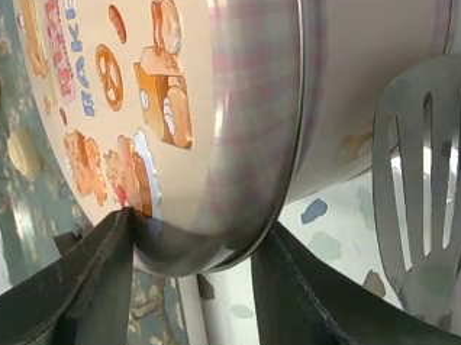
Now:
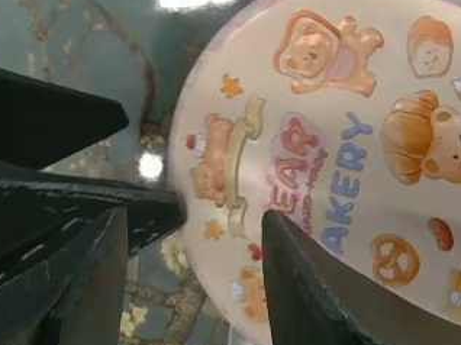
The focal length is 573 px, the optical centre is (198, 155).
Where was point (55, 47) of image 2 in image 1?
hidden
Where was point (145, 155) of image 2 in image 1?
hidden
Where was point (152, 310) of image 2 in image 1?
hidden
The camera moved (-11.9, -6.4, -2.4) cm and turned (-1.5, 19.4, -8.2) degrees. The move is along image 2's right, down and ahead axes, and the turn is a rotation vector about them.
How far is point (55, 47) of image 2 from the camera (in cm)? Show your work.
In image 1: hidden, so can't triangulate
Estimated depth ≈ 32.8 cm
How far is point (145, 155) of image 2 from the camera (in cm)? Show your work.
In image 1: hidden, so can't triangulate
Estimated depth ≈ 30.0 cm
